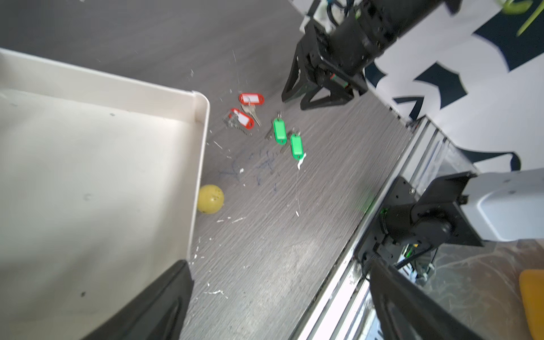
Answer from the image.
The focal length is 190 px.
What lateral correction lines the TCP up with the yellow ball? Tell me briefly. Just about 6.8 cm to the left.
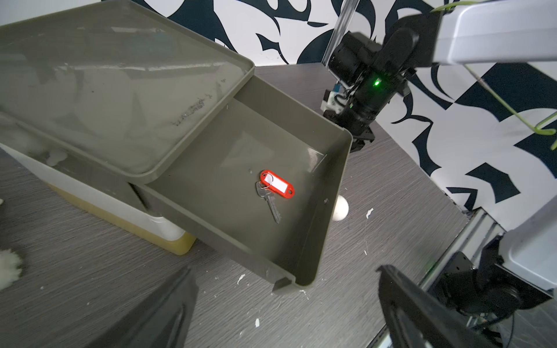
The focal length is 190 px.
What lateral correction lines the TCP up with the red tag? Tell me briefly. Just about 1.5 cm to the left.
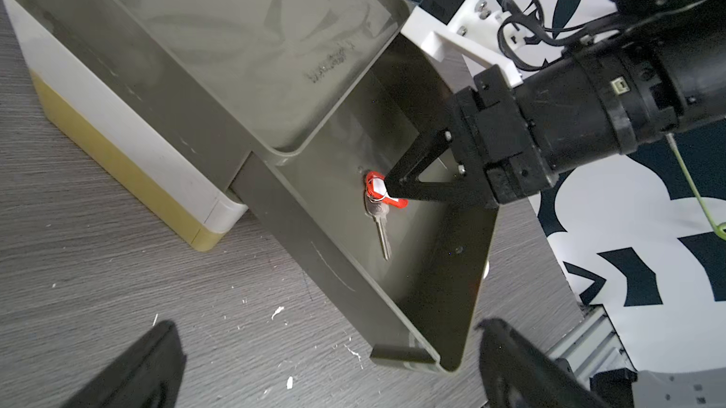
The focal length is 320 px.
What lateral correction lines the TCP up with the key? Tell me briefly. Just about 4.2 cm to the right.
